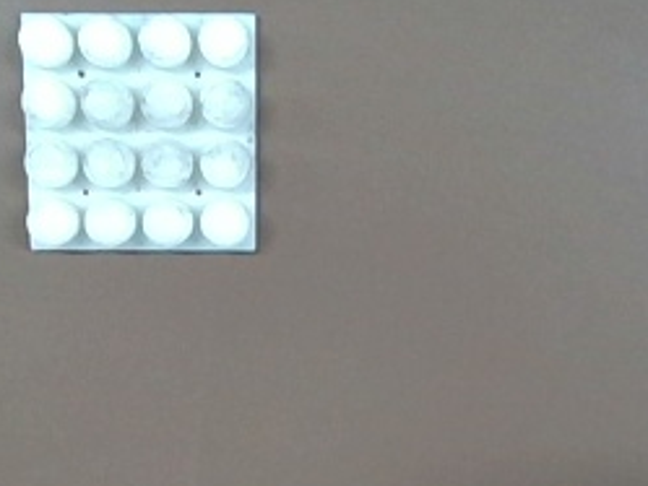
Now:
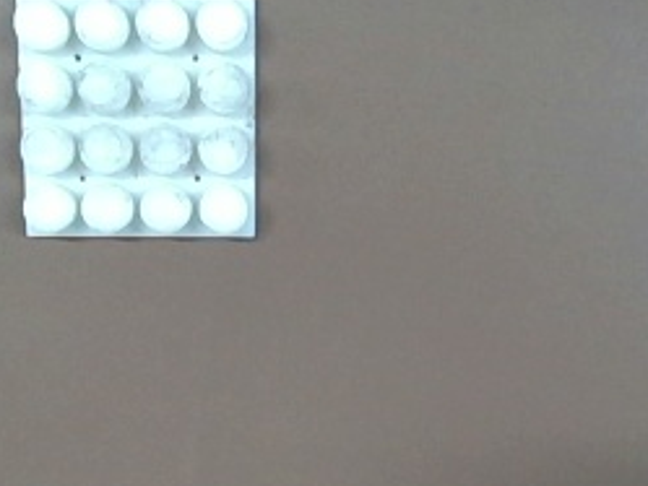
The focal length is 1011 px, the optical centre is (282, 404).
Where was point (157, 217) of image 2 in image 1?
[159, 230]
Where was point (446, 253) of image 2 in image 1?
[445, 266]
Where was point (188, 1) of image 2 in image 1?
[190, 18]
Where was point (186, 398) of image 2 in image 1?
[187, 410]
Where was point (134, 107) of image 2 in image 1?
[136, 123]
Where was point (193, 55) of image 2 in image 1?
[195, 72]
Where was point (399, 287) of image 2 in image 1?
[398, 299]
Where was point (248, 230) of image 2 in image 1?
[249, 243]
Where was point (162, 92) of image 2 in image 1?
[164, 107]
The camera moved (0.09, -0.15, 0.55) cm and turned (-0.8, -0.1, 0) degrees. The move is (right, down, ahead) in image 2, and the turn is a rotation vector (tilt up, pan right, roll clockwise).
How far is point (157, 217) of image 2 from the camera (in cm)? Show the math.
Match in image 1: (159, 230)
Lens distortion: small
Without the rotation = (159, 230) rotated by (0.8, 0.1, 0) degrees = (160, 215)
Shift in x = 160 − 157 = 3 px, too small to triangulate
Estimated depth ≈ 56.1 cm
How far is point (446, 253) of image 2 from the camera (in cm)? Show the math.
Match in image 1: (445, 266)
Lens distortion: small
Without the rotation = (445, 266) rotated by (0.8, 0.1, 0) degrees = (447, 252)
Shift in x = 447 − 446 = 1 px, too small to triangulate
Estimated depth ≈ 56.7 cm
